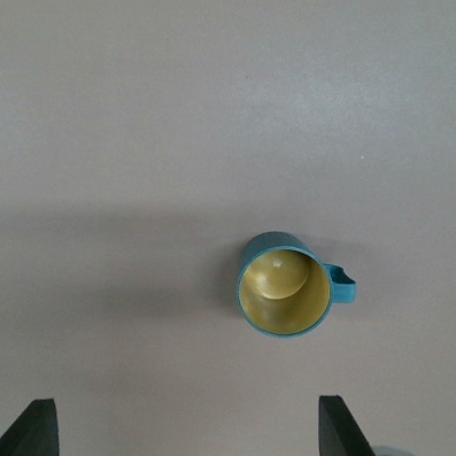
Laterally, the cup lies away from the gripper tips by 9.0 cm right.
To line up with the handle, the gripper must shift right.
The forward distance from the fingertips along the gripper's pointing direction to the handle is 22.4 cm.
